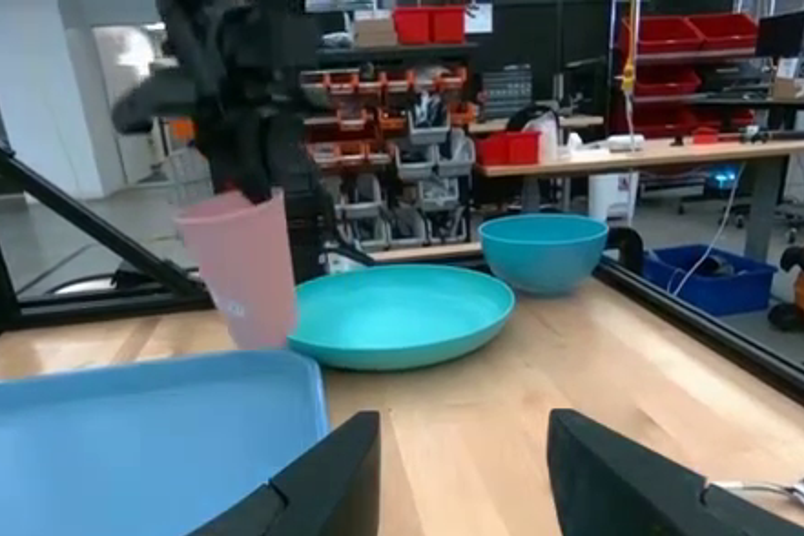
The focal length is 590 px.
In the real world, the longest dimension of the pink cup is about 126 mm.
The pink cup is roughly 70 mm across.
